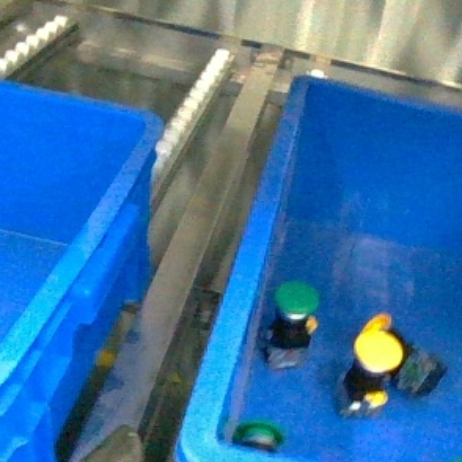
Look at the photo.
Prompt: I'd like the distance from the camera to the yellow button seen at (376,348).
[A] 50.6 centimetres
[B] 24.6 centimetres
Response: [A]

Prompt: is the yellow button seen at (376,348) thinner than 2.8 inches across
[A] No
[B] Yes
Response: [B]

